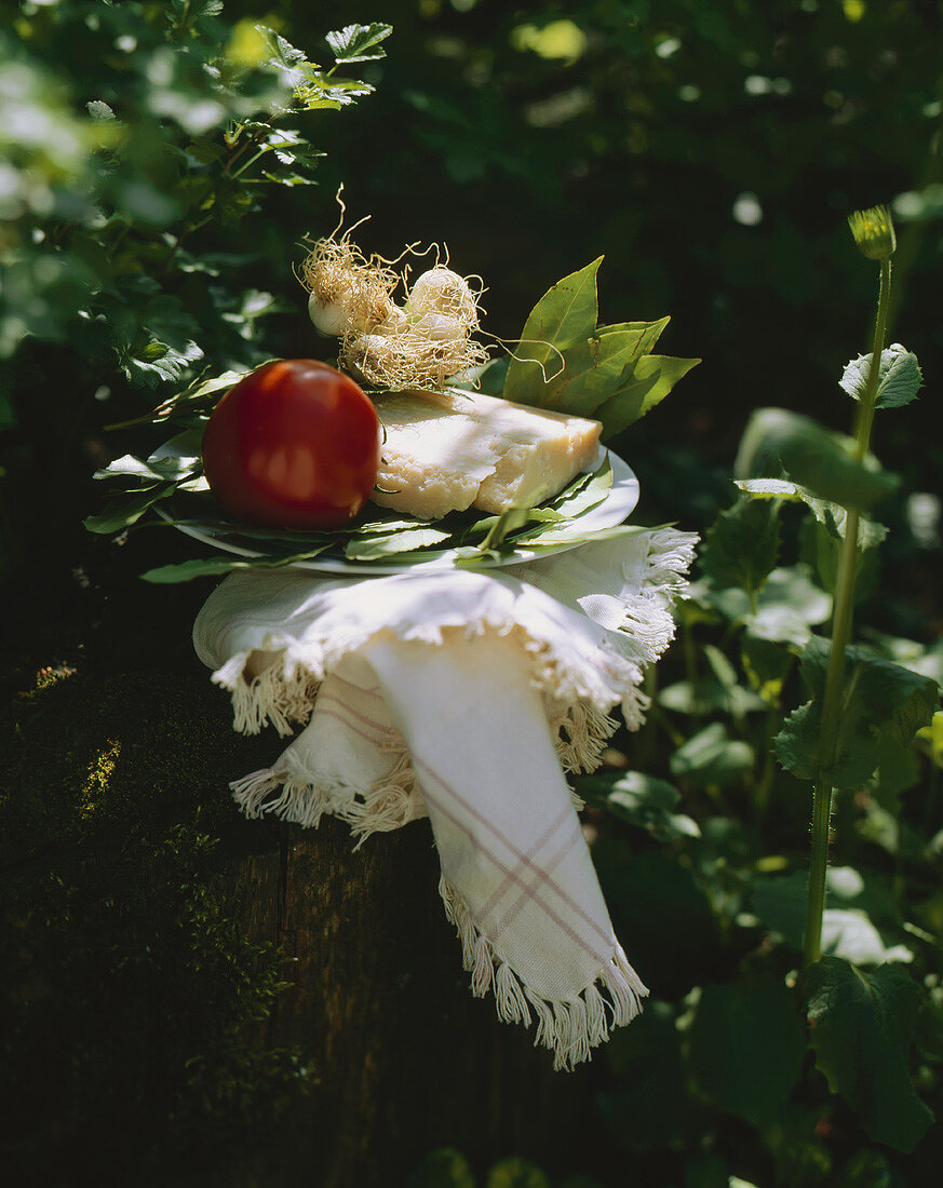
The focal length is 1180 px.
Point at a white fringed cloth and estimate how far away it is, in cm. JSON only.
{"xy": [465, 743], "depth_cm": 49.7}
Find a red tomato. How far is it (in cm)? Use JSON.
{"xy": [294, 447], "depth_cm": 52.7}
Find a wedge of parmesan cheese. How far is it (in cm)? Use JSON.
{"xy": [475, 454], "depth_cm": 57.2}
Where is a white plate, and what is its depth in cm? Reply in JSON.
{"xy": [446, 559], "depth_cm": 53.9}
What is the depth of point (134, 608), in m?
0.638
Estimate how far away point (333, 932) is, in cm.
58.5
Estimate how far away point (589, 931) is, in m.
0.511
